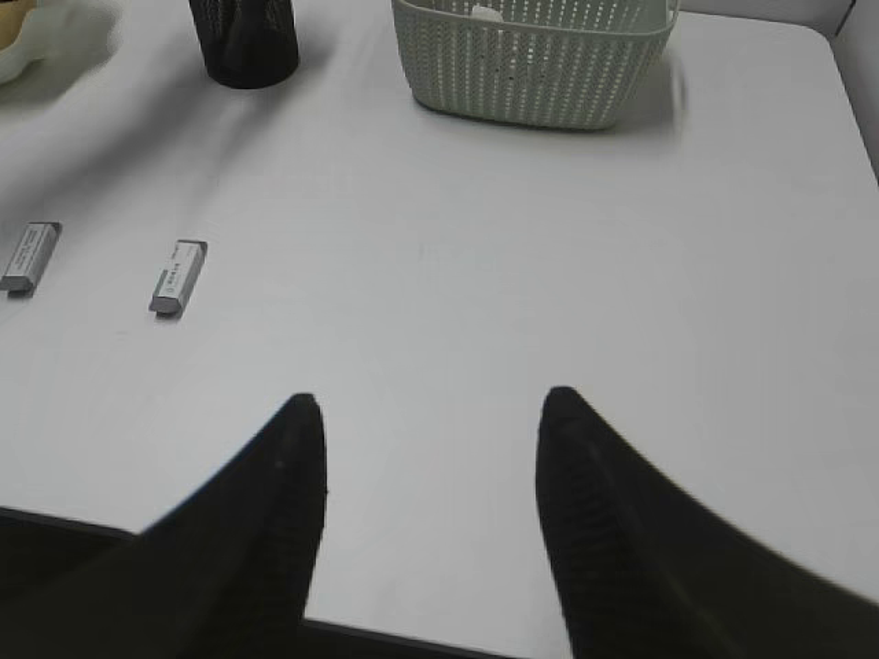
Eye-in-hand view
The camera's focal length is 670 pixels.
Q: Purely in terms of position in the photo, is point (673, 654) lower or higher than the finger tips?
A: lower
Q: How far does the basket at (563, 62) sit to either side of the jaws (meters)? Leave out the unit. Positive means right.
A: +0.095
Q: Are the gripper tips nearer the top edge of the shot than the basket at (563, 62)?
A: no
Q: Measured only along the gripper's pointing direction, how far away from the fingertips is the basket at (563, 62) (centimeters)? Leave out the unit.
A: 38.7
